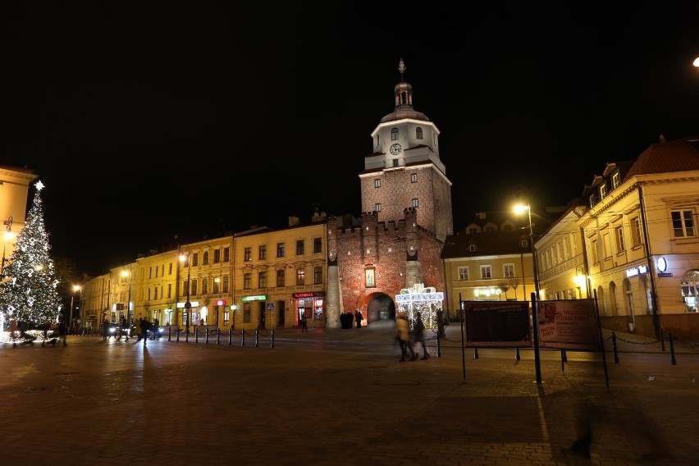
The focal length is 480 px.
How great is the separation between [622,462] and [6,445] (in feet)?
23.3

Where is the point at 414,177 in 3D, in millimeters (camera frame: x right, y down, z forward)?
(7542, -6403, 55906)

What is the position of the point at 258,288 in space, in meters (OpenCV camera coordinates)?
(-9.09, 5.56, 48.50)

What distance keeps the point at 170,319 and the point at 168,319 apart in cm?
54

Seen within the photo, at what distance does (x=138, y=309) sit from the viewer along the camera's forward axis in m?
63.7

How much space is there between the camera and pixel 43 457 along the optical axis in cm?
539

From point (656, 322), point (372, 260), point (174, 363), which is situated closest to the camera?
point (174, 363)

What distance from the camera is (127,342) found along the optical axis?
29.8 metres

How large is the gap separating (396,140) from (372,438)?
53874mm

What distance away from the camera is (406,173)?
5628 centimetres

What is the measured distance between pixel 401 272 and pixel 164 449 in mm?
38083

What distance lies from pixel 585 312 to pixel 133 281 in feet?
215

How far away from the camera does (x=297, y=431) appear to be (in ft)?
21.4

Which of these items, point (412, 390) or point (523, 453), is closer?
point (523, 453)

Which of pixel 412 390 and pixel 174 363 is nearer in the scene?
pixel 412 390

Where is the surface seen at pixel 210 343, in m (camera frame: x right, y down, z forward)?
(-8.05, 6.39, 27.98)

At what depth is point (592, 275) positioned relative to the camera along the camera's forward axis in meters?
32.4

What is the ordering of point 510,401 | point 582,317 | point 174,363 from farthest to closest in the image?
point 174,363 → point 582,317 → point 510,401

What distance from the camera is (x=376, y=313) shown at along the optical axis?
46.1 meters

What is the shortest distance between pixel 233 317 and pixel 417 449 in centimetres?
4588

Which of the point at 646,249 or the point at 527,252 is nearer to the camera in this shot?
the point at 646,249

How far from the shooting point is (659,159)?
2453 centimetres

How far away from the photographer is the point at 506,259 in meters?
50.0
